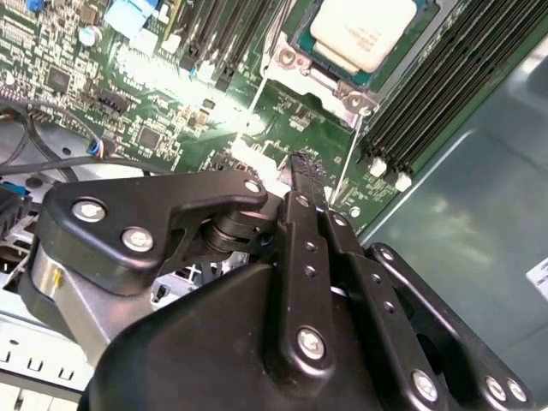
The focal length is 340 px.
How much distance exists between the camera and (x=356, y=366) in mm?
72

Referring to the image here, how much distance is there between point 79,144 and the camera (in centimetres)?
23.1

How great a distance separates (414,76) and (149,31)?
0.487 ft

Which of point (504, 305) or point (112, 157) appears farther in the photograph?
point (112, 157)

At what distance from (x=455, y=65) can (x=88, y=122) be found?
218 mm

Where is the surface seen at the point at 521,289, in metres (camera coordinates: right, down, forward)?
(0.101, 0.035, 0.137)

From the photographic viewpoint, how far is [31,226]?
22.1 cm

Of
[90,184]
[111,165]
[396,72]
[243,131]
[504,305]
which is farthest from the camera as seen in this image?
[111,165]

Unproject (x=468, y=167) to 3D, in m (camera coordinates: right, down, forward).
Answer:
(0.112, -0.021, 0.192)

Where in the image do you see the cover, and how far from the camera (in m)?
(324, 79), 0.188 m

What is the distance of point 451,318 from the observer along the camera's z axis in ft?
0.33

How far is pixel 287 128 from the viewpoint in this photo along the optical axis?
210 millimetres

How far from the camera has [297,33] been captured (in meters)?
0.18

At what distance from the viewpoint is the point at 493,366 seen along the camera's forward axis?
8.6 centimetres

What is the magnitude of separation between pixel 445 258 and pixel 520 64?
11.8 cm

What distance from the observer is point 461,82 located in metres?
0.19

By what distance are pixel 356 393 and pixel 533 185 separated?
5.56 inches

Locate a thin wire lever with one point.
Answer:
(345,165)

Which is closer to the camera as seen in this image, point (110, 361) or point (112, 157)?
point (110, 361)
